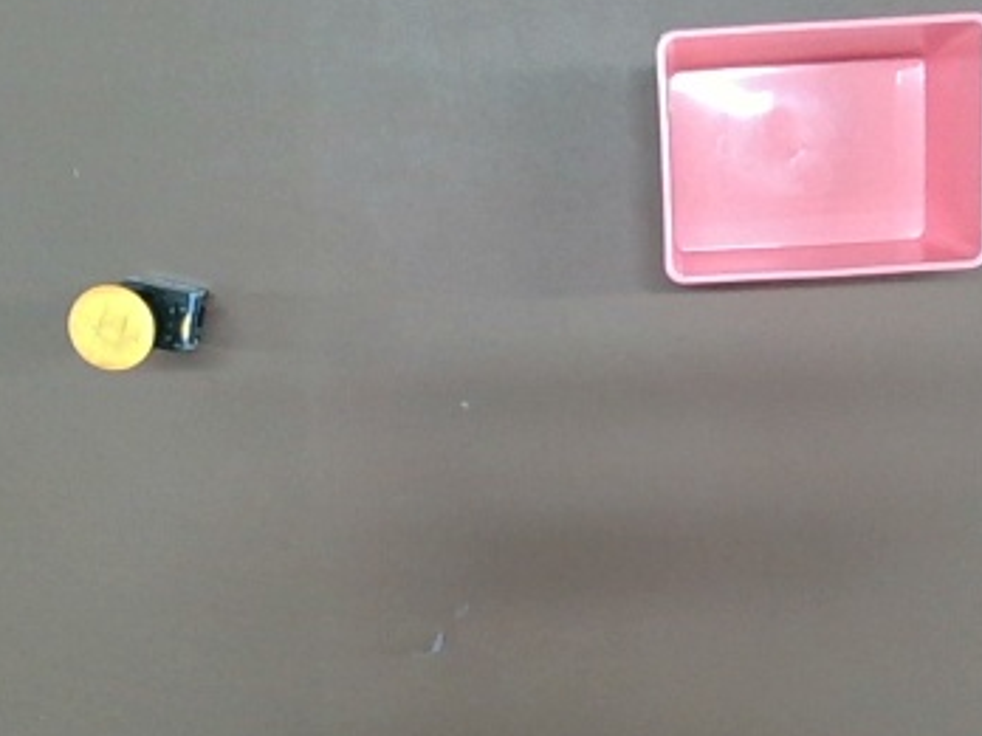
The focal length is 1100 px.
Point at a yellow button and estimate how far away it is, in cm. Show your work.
Pixel: (111, 320)
Edges: (69, 328), (153, 328)
Span in pixels = 153 − 69 = 84 px
True span ≈ 3.9 cm
Distance = focal length × true span ÷ span in pixels = 1100 × 3.9 ÷ 84 = 51.1 cm
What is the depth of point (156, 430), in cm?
58.1
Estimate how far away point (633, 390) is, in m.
0.57
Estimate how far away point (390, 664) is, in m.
0.60
